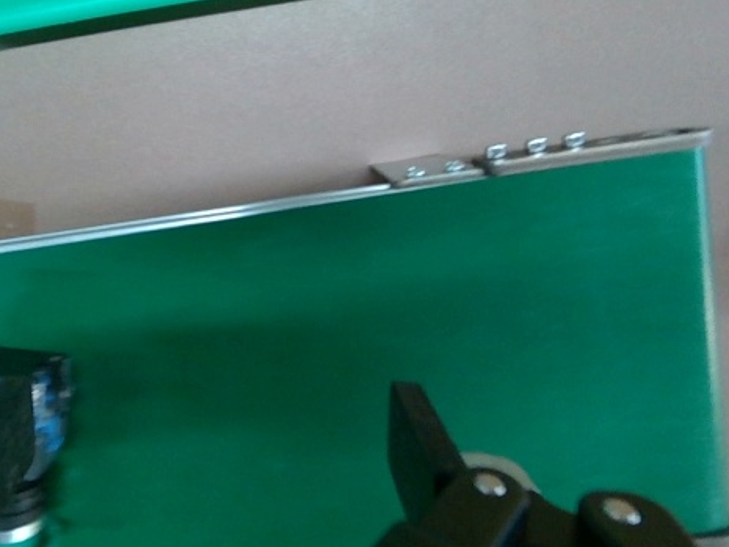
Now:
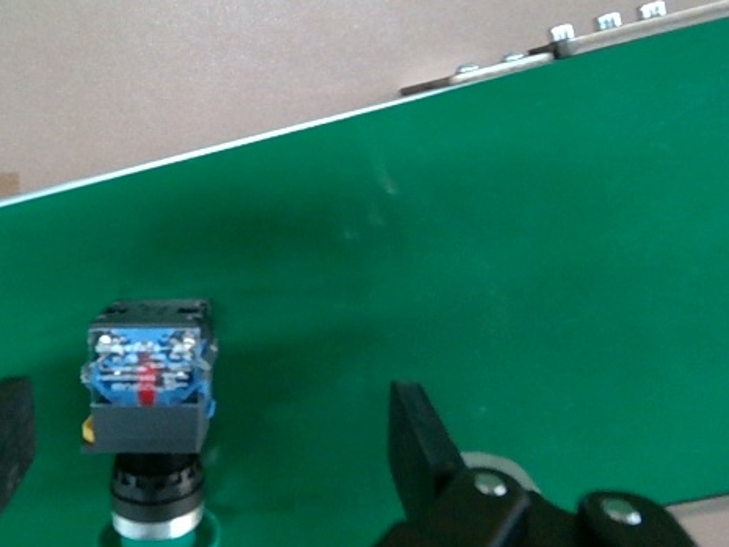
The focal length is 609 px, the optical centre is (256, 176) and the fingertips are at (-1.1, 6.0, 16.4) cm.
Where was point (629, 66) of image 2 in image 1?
[543, 189]
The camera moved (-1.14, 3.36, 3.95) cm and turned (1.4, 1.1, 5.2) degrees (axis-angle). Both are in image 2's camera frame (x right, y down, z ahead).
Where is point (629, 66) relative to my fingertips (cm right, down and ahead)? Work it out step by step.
Match in image 1: (543, 189)
Lens distortion: small
With the camera's turn undone = (543, 189) rotated by (-1.4, -1.1, -5.2) degrees = (530, 178)
Shift in y = 178 - 66 = 112 px
Pixels from centre = 178 - 176 = 2 px
Depth = (focal length × move down - pixels from centre × move ahead) / shift = (609 × 3.36 - 2 × 3.95) / 112 = (2046.24 - 7.9) / 112 = 2038.34 / 112 = 18.2 cm
Right of the camera ≈ 11.3 cm
Down from the camera ≈ -3.3 cm
Offset = (right, down, depth) - fingertips = (11.3, -3.3, 18.2) - (-1.1, 6.0, 16.4) = (12.4, -9.3, 1.8) cm
Is that point where the fingertips would close? no
